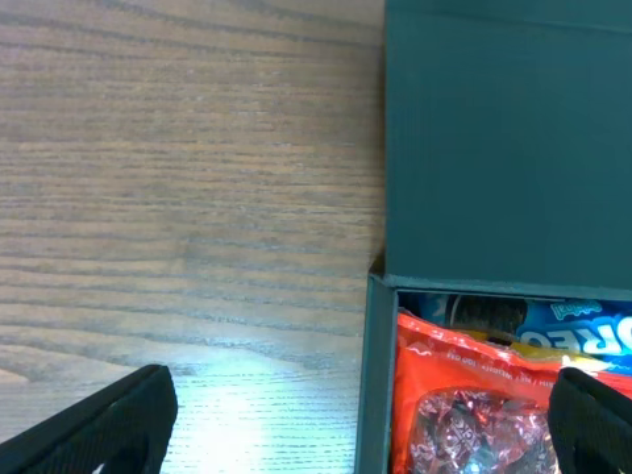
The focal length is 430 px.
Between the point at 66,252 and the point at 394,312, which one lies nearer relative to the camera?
the point at 394,312

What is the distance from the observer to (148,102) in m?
0.266

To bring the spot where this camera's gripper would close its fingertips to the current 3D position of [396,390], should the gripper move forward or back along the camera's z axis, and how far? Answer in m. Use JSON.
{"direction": "forward", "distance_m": 0.095}

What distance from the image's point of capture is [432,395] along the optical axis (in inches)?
7.23

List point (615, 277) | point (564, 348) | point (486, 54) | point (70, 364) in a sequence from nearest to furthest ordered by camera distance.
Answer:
point (615, 277), point (564, 348), point (486, 54), point (70, 364)

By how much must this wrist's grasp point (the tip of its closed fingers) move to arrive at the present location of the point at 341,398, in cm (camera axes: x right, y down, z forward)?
(0.7, 6.5, 16.5)

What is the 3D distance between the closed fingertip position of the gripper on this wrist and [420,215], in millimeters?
113

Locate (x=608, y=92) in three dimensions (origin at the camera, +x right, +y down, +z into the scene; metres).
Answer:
(0.167, -0.083, 0.227)

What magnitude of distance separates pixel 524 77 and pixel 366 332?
0.572ft

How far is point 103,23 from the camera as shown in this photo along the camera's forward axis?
0.878ft

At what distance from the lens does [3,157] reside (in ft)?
0.882

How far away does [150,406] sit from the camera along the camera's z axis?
0.090 meters

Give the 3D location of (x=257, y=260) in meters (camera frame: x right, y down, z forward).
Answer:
(-0.035, 0.014, 0.263)

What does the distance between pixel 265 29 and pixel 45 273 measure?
19.6 centimetres

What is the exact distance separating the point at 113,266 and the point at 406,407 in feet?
0.614

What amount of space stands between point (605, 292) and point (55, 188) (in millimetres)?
299

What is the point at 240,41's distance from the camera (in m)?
0.264

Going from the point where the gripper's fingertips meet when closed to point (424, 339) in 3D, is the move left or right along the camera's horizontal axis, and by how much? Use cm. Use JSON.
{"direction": "right", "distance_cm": 4.0}

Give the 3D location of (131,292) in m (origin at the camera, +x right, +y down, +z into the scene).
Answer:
(-0.109, 0.033, 0.265)

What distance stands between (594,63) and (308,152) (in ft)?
0.586

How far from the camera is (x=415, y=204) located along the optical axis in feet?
0.636

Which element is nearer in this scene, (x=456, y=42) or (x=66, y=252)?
(x=456, y=42)

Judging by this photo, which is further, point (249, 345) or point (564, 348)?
point (249, 345)

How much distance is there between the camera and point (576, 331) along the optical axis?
0.214 m

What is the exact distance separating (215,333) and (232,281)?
0.033 metres

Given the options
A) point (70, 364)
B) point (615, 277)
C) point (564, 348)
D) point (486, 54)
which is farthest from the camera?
point (70, 364)

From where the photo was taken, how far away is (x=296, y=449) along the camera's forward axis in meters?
0.261
